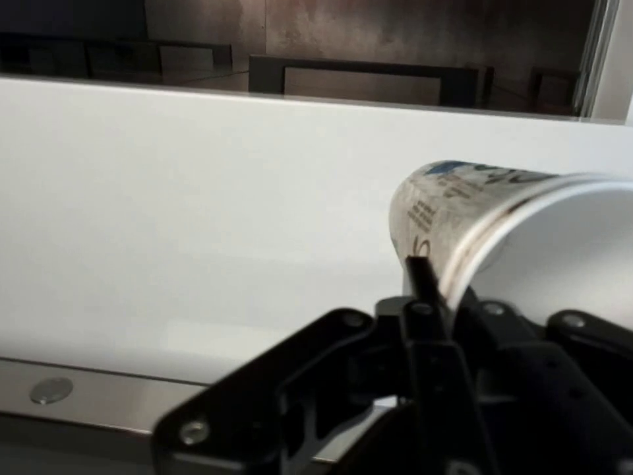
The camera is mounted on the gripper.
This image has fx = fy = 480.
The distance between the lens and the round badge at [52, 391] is 44.5 cm.
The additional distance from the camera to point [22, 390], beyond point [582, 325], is 33.5 cm.
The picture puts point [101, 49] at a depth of 52.9 cm.
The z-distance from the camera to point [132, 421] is 41.4 cm.
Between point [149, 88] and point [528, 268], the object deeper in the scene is point [149, 88].
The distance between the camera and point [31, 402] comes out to 43.3 cm.
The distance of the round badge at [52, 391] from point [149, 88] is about 28.1 cm.
